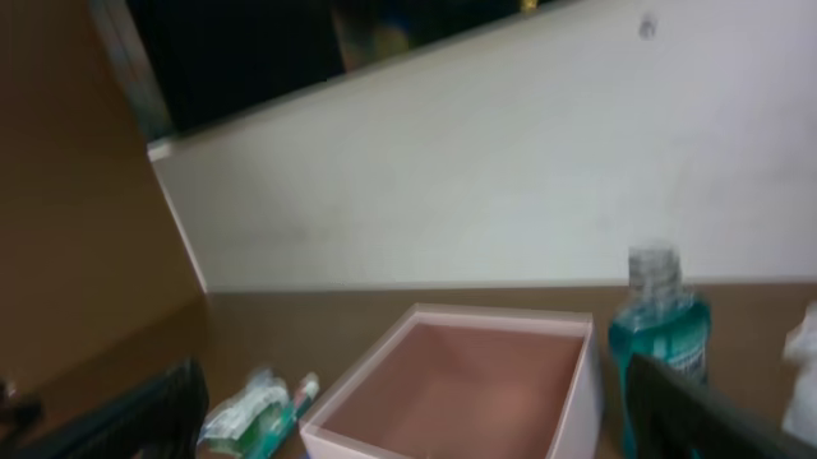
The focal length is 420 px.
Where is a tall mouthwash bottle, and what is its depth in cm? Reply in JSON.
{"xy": [659, 327], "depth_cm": 28.4}
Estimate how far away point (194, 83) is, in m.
0.961
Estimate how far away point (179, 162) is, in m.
0.976
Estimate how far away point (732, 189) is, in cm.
50.6
